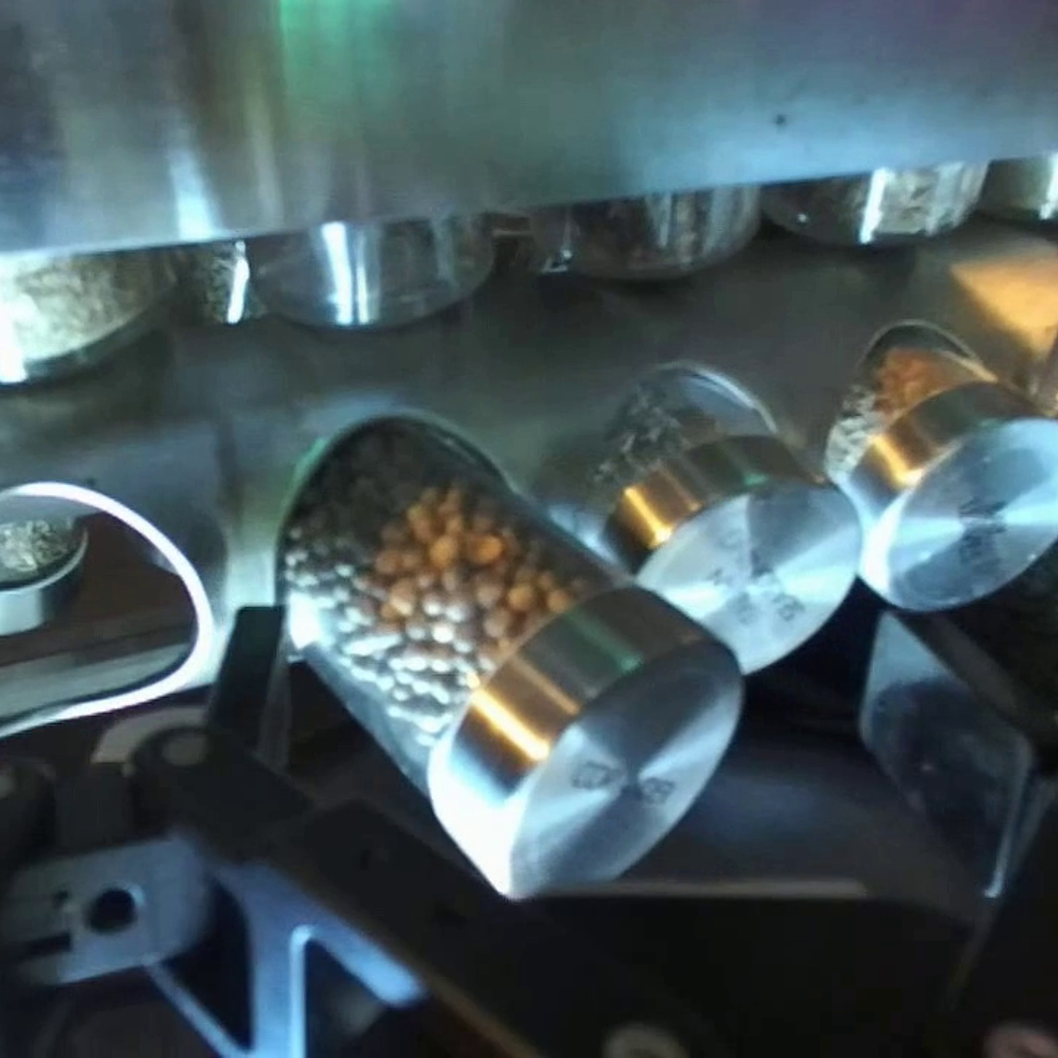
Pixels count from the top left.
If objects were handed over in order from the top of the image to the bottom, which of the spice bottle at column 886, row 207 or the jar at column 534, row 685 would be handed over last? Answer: the jar
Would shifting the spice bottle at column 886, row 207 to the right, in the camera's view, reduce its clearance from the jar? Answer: no
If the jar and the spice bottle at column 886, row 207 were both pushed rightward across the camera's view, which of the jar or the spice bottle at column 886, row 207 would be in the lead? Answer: the spice bottle
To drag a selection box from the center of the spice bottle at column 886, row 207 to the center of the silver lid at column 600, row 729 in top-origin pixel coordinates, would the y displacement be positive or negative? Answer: positive
